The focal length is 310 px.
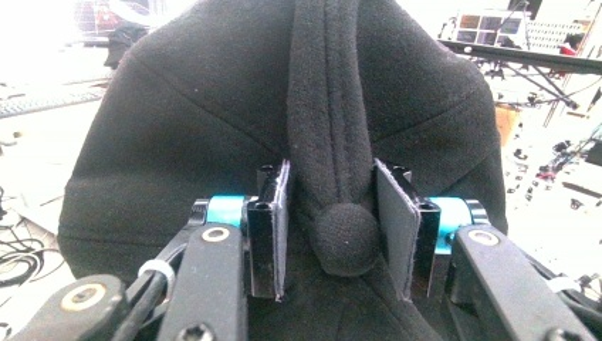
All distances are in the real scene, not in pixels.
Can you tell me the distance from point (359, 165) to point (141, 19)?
1832 mm

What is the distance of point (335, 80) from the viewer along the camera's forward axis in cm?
12.6

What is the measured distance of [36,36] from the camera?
1.241 meters

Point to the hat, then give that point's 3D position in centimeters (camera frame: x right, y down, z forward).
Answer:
(213, 121), at (-4.4, -2.5, 15.6)

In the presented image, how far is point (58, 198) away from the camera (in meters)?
1.637

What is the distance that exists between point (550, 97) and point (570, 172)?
1265mm

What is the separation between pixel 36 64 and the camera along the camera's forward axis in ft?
4.575

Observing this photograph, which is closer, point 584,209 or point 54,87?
point 54,87

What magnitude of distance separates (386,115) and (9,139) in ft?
5.471

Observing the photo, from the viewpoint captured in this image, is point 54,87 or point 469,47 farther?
point 54,87

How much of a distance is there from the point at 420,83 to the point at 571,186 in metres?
3.039

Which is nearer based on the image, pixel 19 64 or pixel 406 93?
pixel 406 93

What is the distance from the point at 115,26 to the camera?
4.885ft

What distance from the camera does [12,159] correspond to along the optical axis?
129.6 cm

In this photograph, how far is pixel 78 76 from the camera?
149.1cm

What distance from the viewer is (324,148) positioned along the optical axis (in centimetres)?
12.5

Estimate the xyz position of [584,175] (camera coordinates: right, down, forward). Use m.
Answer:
(2.221, 0.038, 2.400)

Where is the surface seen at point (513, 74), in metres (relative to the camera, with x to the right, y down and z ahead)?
(1.227, -0.556, 1.769)
